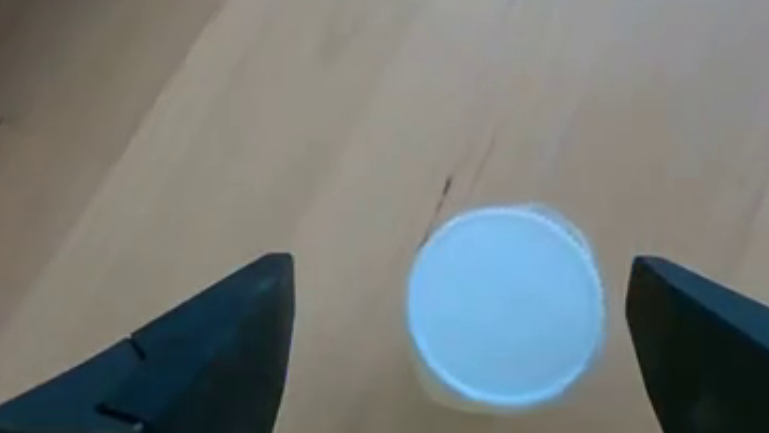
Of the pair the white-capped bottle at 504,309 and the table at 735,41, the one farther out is the table.
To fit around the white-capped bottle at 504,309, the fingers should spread 0.026 metres.
